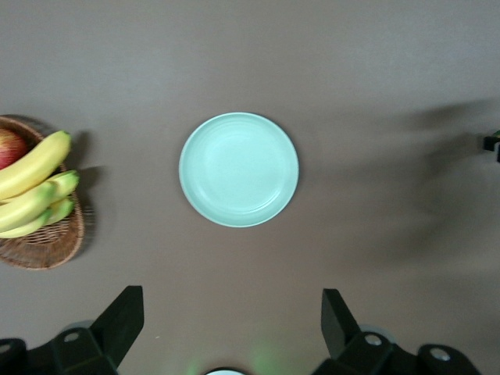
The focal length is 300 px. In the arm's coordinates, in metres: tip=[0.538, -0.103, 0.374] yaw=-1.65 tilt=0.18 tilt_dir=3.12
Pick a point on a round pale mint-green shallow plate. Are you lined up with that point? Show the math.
Round pale mint-green shallow plate: pixel (238, 164)
Spot straight below the gripper: (243, 168)
Gap right in the image ≈ -0.010 m
Gap up in the image ≈ 0.006 m
Image right, in the arm's axes = (cos(yaw), sin(yaw)) = (cos(-1.65), sin(-1.65)) = (-0.079, -0.997)
Image up, in the arm's axes = (-sin(yaw), cos(yaw)) = (0.997, -0.079)
Move = gap right × image right + gap up × image up = -0.010 × (-0.079, -0.997) + 0.006 × (0.997, -0.079) = (0.007, 0.009) m
Goal = tip + move = (0.538, -0.103) + (0.007, 0.009) = (0.545, -0.094) m
Distance to move = √(0.007² + 0.009²) = 0.011 m
Lined up (within 0.02 m)? 0.011 < 0.02, so yes
